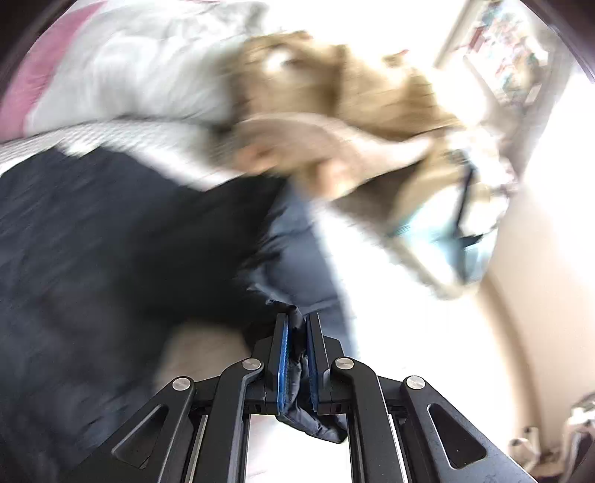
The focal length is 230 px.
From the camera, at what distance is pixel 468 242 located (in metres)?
0.398

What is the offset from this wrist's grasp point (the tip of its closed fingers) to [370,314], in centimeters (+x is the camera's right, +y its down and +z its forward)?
(9.4, 4.0, 16.5)

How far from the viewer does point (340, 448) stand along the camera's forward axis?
0.165m

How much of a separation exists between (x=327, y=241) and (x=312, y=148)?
16.2 centimetres

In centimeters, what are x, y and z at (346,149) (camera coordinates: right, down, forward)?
(7.8, -18.5, 35.5)

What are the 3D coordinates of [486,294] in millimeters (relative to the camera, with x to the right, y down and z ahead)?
(531, 106, 488)

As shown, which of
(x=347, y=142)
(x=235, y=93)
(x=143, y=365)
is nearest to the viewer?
(x=143, y=365)

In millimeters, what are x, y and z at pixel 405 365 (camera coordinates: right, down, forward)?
(140, 144, 258)

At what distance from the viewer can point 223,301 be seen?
215mm

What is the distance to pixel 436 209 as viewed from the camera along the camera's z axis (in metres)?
0.400

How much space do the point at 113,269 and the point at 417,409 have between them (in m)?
0.291

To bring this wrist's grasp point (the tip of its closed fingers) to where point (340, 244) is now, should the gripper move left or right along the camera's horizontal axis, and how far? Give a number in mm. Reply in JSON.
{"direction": "right", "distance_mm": 64}

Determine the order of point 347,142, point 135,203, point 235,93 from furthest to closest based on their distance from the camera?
point 235,93 → point 347,142 → point 135,203

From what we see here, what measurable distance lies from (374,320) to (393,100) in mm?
527

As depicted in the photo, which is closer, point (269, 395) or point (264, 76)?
point (269, 395)

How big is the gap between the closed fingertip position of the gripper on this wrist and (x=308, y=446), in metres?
0.144

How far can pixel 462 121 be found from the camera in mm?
407

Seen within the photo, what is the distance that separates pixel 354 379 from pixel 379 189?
618 mm

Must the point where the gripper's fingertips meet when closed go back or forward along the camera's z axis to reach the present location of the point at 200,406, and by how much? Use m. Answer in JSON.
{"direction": "back", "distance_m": 0.069}

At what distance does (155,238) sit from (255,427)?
23.6 cm

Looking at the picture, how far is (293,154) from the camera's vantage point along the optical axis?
0.370 m

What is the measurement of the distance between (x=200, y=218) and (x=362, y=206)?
0.355m

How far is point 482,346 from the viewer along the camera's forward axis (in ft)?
1.122

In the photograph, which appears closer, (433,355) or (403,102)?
(433,355)

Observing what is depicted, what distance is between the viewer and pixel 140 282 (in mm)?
205

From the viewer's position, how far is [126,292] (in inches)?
7.61

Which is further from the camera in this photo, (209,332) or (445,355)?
(445,355)
